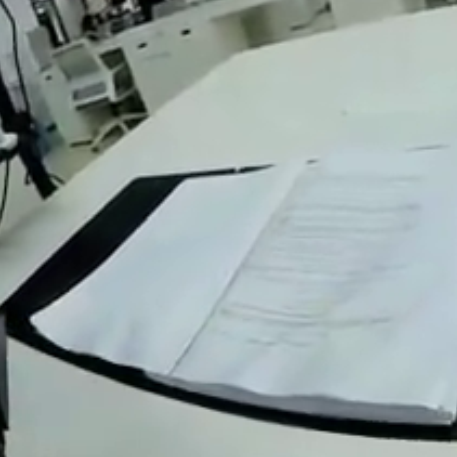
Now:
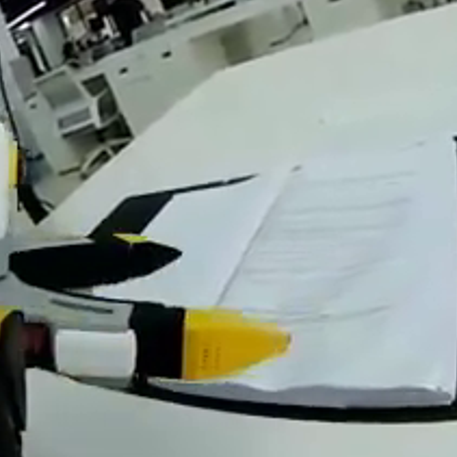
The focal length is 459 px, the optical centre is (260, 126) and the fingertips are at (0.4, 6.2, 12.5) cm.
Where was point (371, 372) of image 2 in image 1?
[374, 385]
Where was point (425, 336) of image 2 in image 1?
[430, 351]
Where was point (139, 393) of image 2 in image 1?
[139, 386]
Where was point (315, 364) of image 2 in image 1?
[317, 372]
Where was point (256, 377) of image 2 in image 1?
[258, 381]
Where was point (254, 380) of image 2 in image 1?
[256, 383]
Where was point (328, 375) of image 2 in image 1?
[330, 385]
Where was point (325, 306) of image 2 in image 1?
[331, 310]
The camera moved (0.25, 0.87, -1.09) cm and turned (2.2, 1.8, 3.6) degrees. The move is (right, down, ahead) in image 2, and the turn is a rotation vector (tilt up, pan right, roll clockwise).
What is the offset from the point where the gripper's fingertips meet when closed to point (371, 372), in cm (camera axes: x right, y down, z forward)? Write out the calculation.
In image 1: (374, 385)
Lens distortion: too large to triangulate
Depth by eye ≈ 22.5 cm
Right of the camera ≈ 6.2 cm
Down from the camera ≈ 13.7 cm
Offset = (right, down, depth) − fingertips = (6.2, 13.7, 22.5) − (0.4, 6.2, 12.5) = (5.8, 7.5, 10.0) cm
Is that point where the fingertips would close? no
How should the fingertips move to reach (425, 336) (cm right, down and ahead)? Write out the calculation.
In image 1: (430, 351)
Lens distortion: too large to triangulate
Depth by eye ≈ 23.4 cm
Right of the camera ≈ 9.5 cm
Down from the camera ≈ 12.2 cm
Offset = (right, down, depth) − fingertips = (9.5, 12.2, 23.4) − (0.4, 6.2, 12.5) = (9.1, 6.0, 10.9) cm
Is that point where the fingertips would close? no
